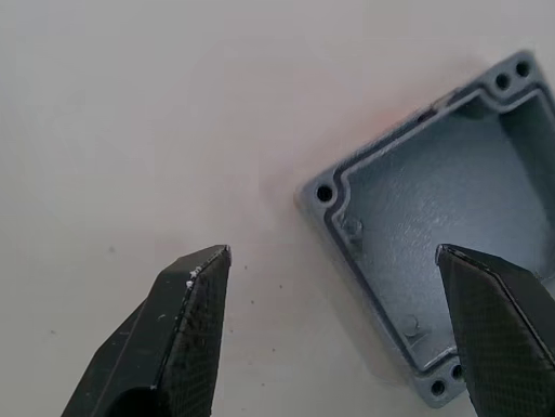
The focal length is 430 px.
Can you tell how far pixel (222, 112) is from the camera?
Approximately 128 millimetres
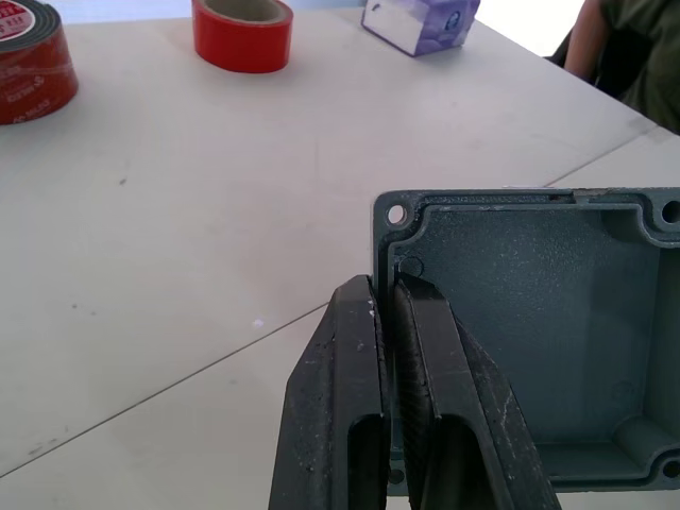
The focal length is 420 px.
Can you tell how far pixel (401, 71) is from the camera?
Approximately 549 millimetres
